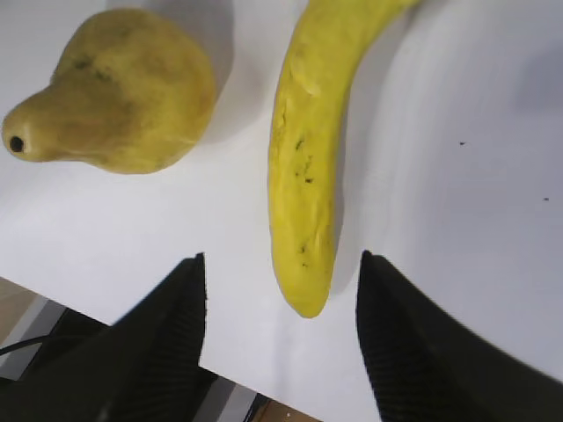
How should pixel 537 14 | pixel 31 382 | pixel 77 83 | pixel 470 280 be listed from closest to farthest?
pixel 31 382 < pixel 77 83 < pixel 537 14 < pixel 470 280

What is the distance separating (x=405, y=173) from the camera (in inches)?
8.56

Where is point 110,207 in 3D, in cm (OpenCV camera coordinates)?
(-10.0, 0.7, 25.1)

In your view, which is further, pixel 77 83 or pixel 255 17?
pixel 255 17

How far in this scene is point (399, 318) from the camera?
0.087 m

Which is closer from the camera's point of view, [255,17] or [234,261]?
[255,17]

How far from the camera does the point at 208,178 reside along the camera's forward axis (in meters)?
0.236

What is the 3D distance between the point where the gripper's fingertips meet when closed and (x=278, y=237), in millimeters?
81

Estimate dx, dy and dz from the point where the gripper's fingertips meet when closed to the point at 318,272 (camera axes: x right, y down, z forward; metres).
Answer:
(0.018, 0.011, 0.084)

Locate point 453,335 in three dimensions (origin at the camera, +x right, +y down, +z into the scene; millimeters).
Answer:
(31, 26, 80)

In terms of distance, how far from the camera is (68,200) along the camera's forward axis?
25.5 cm

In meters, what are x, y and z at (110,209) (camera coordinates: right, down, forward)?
(-0.101, 0.008, 0.252)

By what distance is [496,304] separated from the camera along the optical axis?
23.0 centimetres

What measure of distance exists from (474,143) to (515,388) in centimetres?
16.5

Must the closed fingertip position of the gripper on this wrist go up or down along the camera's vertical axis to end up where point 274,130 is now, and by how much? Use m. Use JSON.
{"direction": "up", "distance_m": 0.054}

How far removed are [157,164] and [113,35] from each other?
0.055m

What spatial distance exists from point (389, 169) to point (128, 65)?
0.129 m

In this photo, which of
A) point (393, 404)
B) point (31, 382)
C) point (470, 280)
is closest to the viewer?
point (31, 382)

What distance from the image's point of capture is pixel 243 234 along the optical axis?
24.2 cm

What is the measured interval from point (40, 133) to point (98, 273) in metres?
0.142

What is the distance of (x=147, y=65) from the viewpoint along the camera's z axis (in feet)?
0.539

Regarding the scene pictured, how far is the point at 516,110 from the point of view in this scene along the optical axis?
0.201 metres

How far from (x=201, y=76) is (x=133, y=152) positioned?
0.042m

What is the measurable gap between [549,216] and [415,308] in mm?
161

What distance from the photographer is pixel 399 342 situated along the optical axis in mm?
87

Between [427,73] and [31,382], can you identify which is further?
[427,73]

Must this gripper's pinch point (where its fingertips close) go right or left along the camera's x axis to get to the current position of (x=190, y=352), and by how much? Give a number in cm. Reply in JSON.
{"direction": "left", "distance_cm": 2.1}
